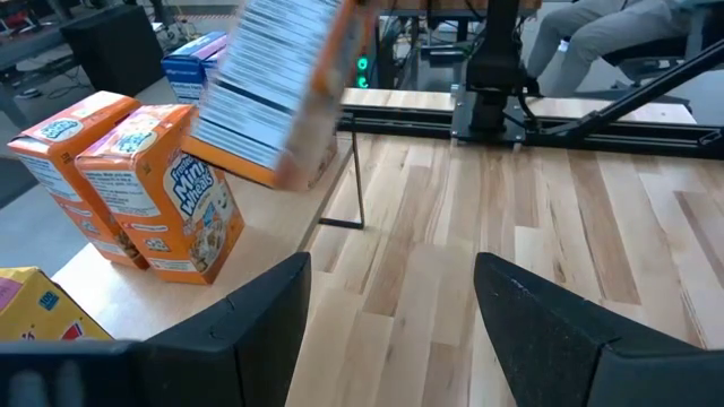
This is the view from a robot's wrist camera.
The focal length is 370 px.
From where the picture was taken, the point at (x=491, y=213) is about 20.9 inches away.
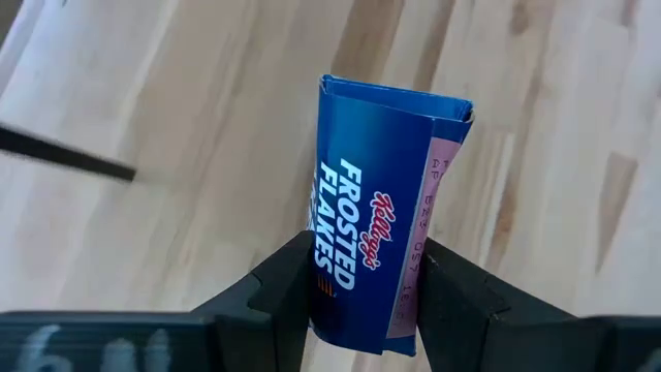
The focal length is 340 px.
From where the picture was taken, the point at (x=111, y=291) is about 9.6 inches away.
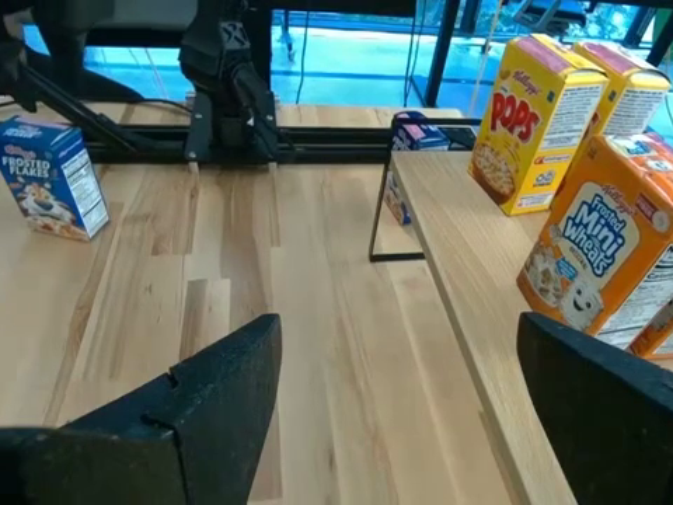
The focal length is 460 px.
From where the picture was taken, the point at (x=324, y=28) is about 133.9 inches away.
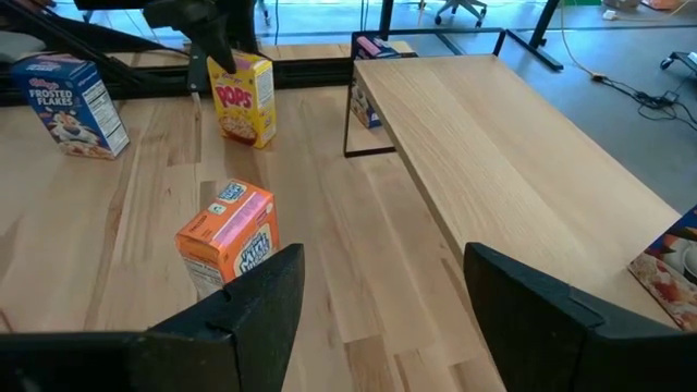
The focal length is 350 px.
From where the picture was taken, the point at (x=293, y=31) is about 112.2 inches away.
